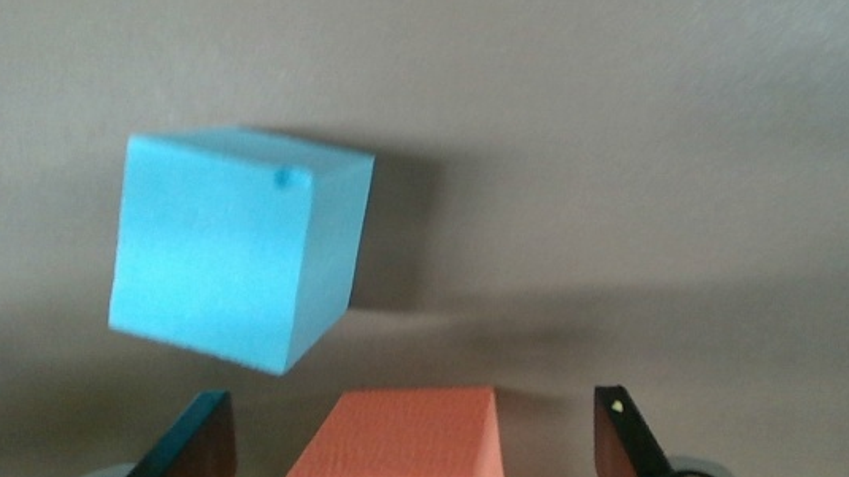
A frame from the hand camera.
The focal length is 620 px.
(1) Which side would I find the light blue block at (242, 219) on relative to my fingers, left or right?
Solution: left
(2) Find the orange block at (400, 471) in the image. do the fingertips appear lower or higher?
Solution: higher
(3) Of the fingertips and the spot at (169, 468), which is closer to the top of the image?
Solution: the fingertips
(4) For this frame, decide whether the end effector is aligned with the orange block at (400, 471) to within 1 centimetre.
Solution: nope
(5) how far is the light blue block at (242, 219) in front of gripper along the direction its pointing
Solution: 1.6 centimetres
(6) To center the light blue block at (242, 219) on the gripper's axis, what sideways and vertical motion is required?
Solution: 5.0 centimetres to the left and 4.5 centimetres up
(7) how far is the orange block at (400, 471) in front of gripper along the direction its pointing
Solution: 1.1 centimetres
